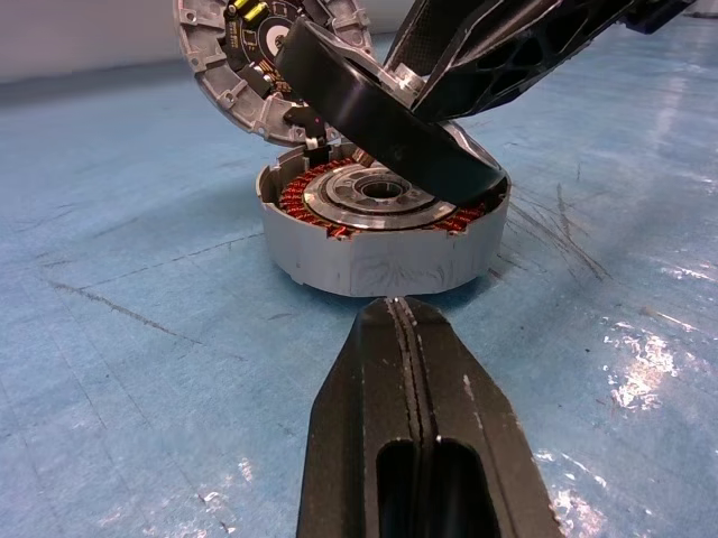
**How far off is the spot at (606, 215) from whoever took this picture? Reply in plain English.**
The camera sees the spot at (606, 215) at a depth of 20.1 centimeters.

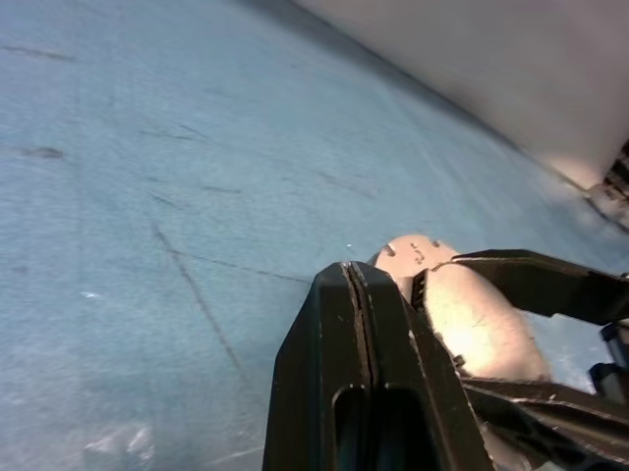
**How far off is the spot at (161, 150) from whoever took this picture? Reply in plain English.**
The camera sees the spot at (161, 150) at a depth of 17.3 centimeters.

